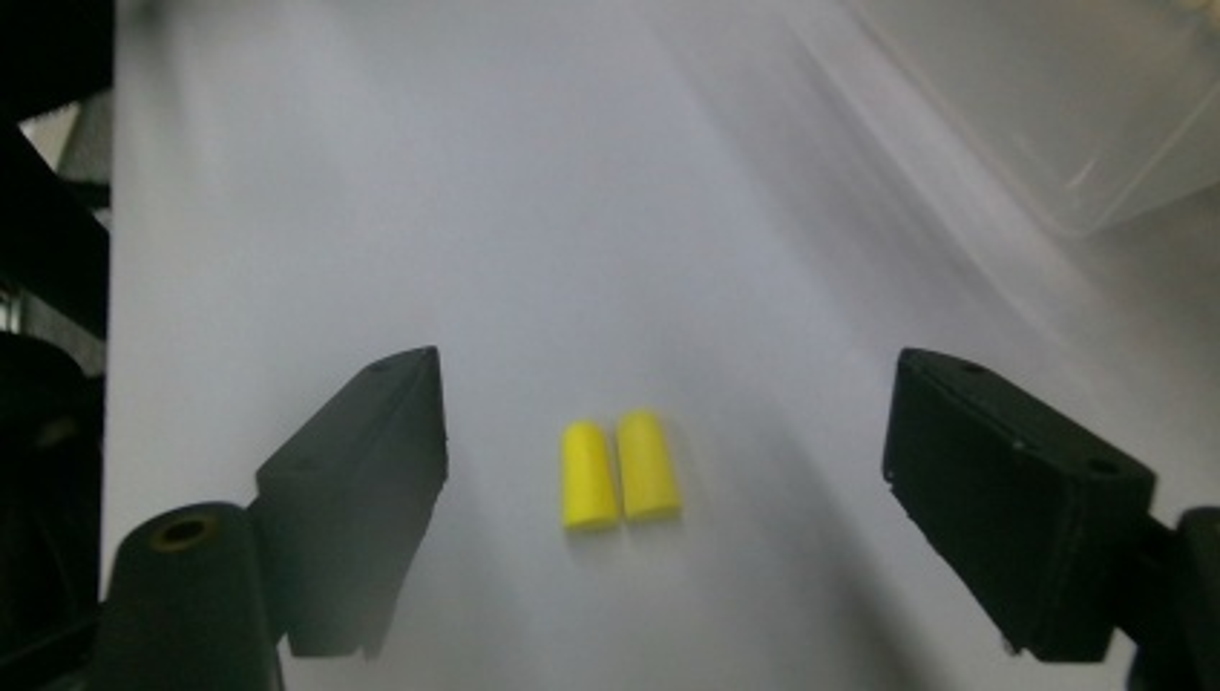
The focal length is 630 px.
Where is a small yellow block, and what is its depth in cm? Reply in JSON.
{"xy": [648, 482], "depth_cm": 13.6}
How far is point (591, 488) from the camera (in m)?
0.137
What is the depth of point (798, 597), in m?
0.130
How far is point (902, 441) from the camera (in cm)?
9.2
